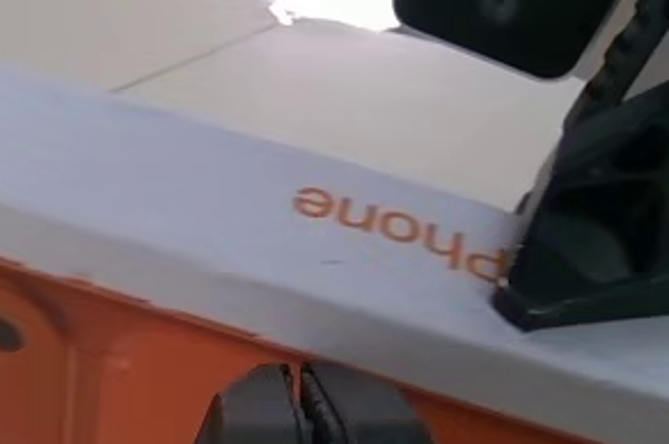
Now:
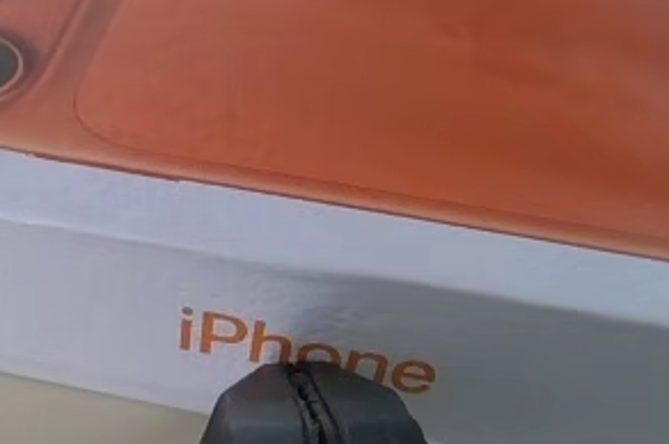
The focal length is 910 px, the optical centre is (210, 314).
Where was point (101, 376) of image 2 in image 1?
hidden
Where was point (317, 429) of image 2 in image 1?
on the gripper
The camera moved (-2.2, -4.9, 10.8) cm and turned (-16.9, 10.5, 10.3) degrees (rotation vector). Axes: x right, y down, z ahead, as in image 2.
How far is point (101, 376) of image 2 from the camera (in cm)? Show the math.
Match in image 1: hidden, so can't triangulate
Depth by eye ≈ 11.1 cm
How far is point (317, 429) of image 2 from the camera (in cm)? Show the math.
Match in image 1: it moves with the camera, so can't triangulate
Depth by eye ≈ 7.7 cm
